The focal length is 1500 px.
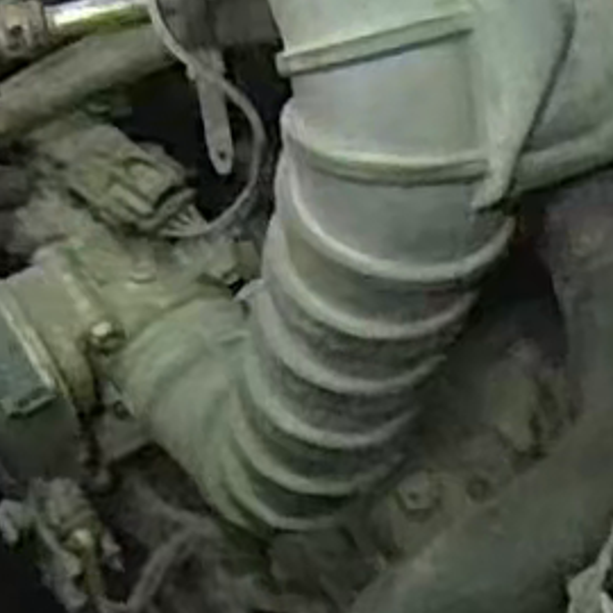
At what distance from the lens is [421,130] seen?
35.0 centimetres

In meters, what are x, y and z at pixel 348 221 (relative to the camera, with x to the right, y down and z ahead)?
(0.010, -0.020, 0.364)

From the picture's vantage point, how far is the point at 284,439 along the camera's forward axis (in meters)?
0.427

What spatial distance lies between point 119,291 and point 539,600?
191mm

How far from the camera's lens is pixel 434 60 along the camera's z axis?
34.5 centimetres

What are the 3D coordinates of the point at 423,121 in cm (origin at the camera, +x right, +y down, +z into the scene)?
(2.7, -4.2, 34.9)

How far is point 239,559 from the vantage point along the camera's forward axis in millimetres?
569

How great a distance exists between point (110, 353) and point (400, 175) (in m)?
0.195

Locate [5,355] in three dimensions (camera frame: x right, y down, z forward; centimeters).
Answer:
(-9.9, 1.6, 49.0)

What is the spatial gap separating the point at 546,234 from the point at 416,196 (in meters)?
0.194

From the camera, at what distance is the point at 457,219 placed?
1.181 ft

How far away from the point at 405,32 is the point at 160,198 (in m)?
0.180

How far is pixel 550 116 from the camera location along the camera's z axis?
0.341 metres

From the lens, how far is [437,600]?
401mm

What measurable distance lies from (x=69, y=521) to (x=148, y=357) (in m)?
0.065

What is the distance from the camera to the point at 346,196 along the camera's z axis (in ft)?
1.187

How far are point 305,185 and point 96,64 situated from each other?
0.141m

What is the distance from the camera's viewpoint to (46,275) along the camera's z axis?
0.518m
